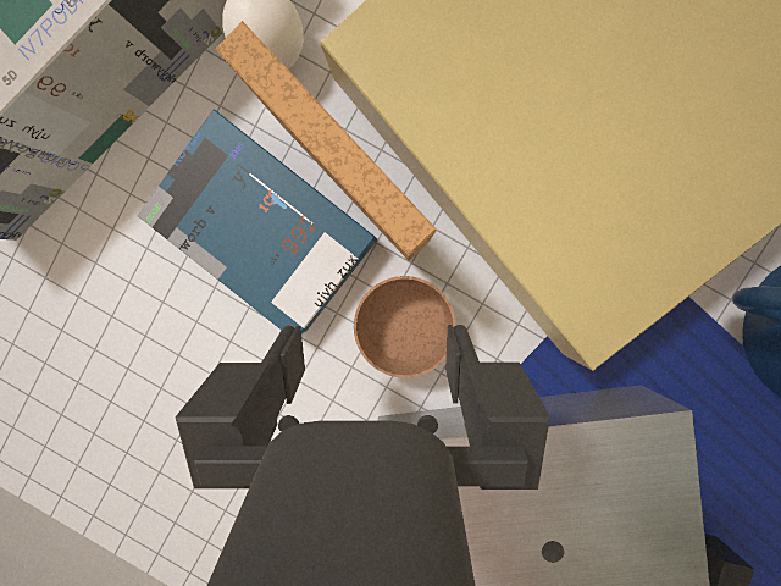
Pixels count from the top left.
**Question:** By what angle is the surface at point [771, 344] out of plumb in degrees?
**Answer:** 3 deg.

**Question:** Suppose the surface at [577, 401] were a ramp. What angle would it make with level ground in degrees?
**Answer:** 90 deg.

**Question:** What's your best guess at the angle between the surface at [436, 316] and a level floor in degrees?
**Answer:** 1 deg.

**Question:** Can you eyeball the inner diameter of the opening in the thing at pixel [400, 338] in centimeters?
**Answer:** 5.1cm.

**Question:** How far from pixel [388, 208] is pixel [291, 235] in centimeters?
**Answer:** 8.4cm.

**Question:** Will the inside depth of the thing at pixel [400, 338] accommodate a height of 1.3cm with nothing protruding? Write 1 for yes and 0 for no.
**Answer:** 1

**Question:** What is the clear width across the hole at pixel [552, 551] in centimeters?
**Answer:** 1.1cm.

